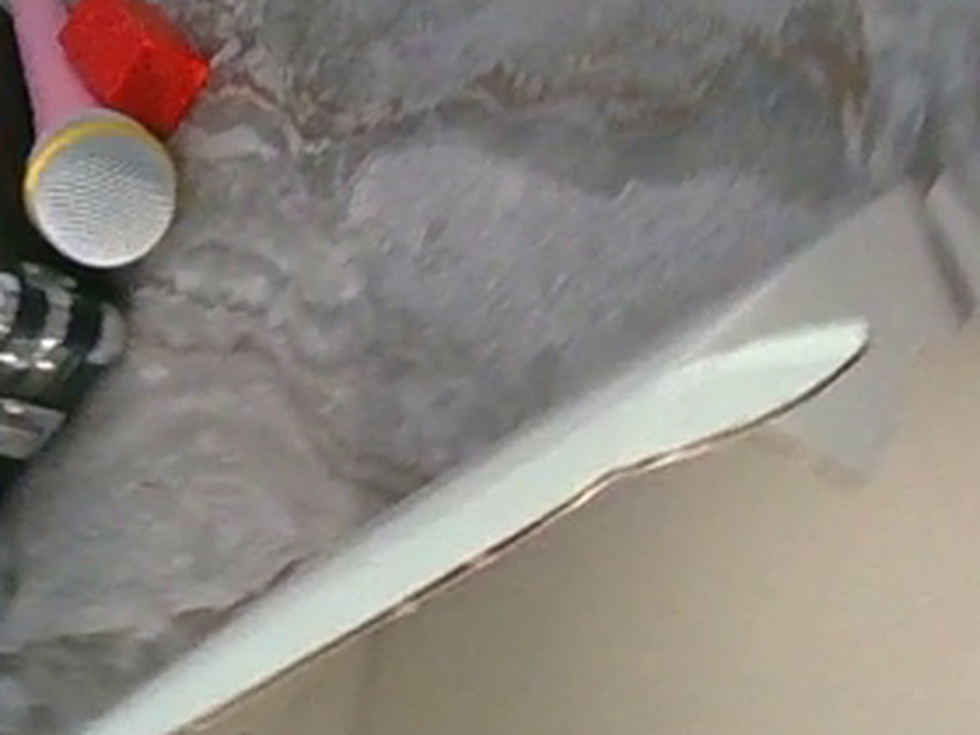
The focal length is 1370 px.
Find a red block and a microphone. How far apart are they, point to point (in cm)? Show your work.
Red block: at (131, 57), depth ≈ 48.3 cm
Microphone: at (103, 180), depth ≈ 46.0 cm
Offset in the image plane ≈ 4.6 cm
Depth offset = 48.3 − 46.0 = 2.3 cm
Straight-line distance = √(offset in the image plane² + depth offset²) = √(4.6² + 2.3²) = 5.1 cm
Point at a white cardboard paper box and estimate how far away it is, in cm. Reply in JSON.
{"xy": [792, 551], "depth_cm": 29.1}
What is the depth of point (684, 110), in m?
0.340
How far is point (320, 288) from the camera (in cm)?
42.5
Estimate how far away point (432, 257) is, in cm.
39.3
